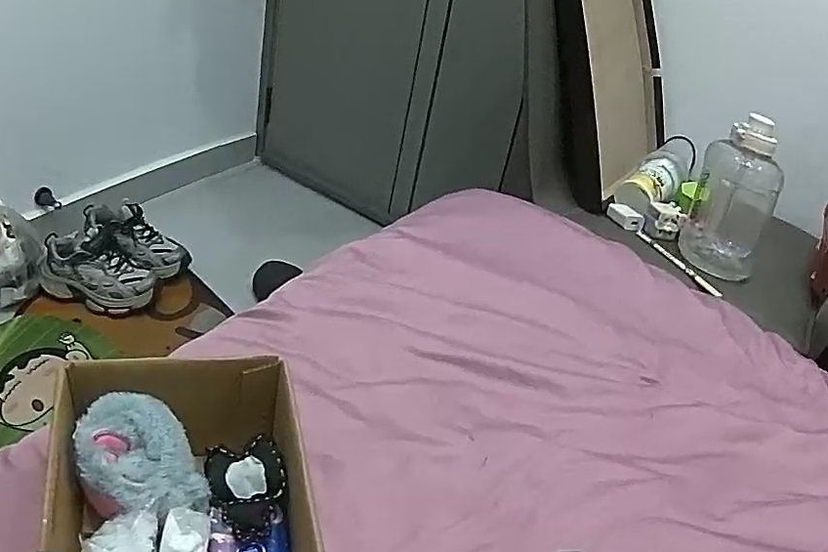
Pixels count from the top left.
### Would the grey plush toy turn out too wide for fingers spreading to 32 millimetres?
Yes.

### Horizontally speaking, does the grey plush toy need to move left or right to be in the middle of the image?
Right.

